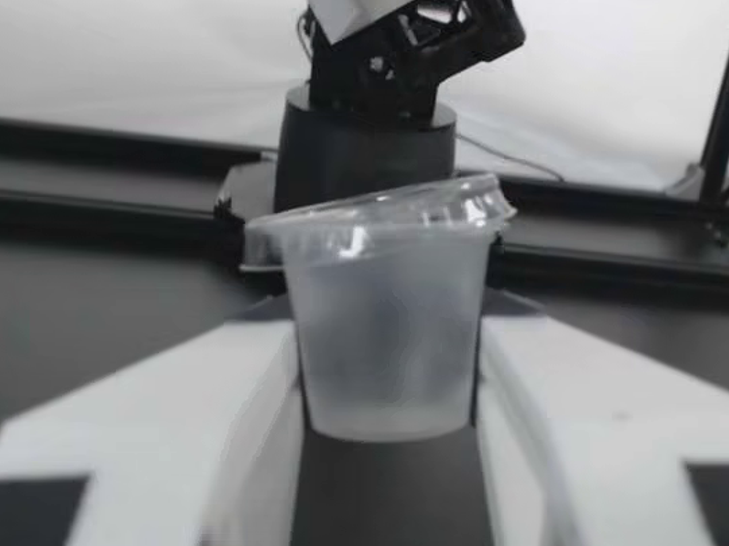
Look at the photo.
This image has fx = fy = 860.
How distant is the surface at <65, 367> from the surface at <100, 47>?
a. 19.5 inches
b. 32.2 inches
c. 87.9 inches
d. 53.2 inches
a
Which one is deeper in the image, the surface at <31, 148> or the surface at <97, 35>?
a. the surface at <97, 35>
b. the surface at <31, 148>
a
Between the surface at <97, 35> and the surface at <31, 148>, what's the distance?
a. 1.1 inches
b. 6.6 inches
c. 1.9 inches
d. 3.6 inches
b
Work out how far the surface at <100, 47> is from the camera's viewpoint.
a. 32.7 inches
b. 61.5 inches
a
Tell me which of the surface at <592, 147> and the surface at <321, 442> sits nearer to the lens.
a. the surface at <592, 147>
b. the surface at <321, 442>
b
